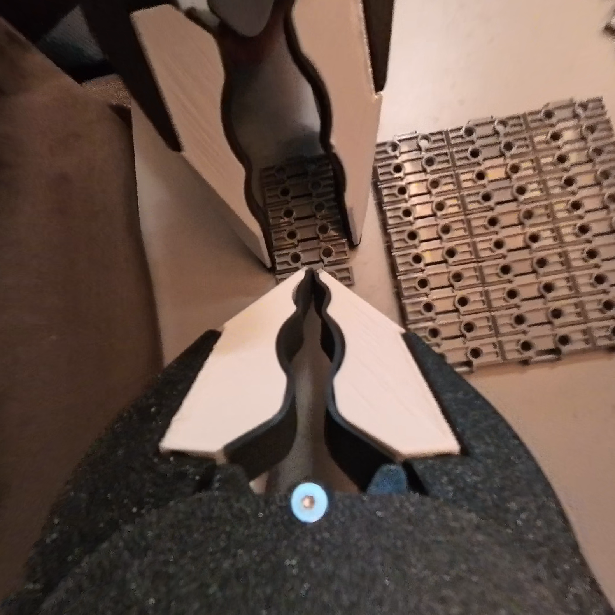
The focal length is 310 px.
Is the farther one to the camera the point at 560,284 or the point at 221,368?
the point at 560,284

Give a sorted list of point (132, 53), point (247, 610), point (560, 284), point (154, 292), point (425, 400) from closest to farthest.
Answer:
point (247, 610) < point (425, 400) < point (132, 53) < point (560, 284) < point (154, 292)

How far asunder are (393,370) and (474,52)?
0.629ft

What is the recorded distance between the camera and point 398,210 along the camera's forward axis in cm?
15.7

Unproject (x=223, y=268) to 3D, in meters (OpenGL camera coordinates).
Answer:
(-0.045, 0.021, -0.170)

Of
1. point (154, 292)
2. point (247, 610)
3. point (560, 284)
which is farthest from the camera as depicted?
point (154, 292)

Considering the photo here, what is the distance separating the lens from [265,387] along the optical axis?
0.256 ft

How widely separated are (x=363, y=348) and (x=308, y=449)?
8.6 cm

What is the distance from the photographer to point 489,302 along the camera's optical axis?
0.145 meters

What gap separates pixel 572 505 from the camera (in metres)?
0.135

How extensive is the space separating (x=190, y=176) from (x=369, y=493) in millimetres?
182

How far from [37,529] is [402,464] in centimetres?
16.0

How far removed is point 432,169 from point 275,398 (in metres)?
0.140

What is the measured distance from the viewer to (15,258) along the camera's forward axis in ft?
0.491

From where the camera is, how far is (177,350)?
0.168 metres

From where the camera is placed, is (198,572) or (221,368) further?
(221,368)

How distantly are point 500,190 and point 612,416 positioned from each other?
0.376 feet

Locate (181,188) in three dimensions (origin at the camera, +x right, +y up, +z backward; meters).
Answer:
(-0.072, 0.068, -0.180)

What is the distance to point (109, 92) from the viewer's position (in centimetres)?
19.7

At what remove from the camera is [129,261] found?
6.74 inches

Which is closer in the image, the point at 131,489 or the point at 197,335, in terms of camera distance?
the point at 131,489

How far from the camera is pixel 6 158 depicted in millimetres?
158

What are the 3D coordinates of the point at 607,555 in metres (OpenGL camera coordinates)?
(0.127, -0.105, -0.131)
